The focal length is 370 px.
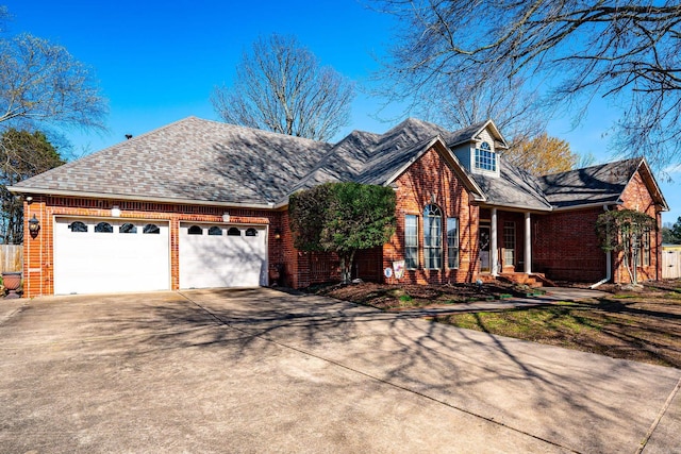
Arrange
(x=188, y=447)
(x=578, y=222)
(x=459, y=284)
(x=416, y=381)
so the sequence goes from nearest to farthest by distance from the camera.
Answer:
(x=188, y=447) → (x=416, y=381) → (x=459, y=284) → (x=578, y=222)

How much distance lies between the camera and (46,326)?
6.79 metres

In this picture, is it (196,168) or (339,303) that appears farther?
(196,168)

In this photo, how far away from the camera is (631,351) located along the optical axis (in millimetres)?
5348

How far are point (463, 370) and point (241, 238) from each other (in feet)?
35.3

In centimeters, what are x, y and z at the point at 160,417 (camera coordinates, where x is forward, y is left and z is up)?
(319, 156, -165)

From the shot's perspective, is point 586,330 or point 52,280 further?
point 52,280

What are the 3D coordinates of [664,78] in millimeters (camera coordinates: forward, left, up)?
(8992, -7921, 3642)

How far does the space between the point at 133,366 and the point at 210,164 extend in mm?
11269

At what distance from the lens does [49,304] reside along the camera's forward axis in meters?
9.44

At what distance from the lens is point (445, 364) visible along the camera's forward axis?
4684mm

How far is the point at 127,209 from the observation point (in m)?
11.8

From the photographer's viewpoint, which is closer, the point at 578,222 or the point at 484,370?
the point at 484,370

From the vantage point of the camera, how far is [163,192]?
12164mm

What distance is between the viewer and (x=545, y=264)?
17.2 metres

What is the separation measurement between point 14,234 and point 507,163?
31.1 metres

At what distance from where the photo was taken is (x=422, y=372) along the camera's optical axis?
171 inches

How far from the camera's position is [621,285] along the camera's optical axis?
45.3ft

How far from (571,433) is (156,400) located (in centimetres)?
367

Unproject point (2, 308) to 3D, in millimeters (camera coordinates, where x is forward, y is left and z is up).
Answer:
(8914, 8188, -1986)

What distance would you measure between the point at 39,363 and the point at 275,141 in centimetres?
1462

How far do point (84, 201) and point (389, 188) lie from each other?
30.9 feet

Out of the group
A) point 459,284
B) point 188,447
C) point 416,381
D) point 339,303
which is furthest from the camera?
point 459,284
